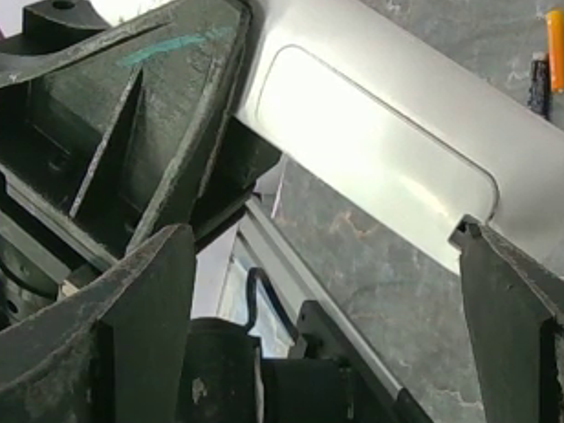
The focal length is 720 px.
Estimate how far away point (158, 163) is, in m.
0.191
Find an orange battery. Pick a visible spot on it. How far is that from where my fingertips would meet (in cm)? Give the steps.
Where the fingertips would meet: pixel (324, 242), depth ≈ 14.9 cm
Orange battery: pixel (555, 21), depth ≈ 36.7 cm
Ahead = object depth - fingertip depth = 36.7 - 14.9 = 21.8 cm
Right of the fingertips ≈ 11.5 cm
Down from the fingertips ≈ -8.7 cm
Total distance = √(ahead² + right² + down²) = √(21.8² + 11.5² + (-8.7)²) = 26.1 cm
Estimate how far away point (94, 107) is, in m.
0.194
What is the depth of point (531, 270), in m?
0.115
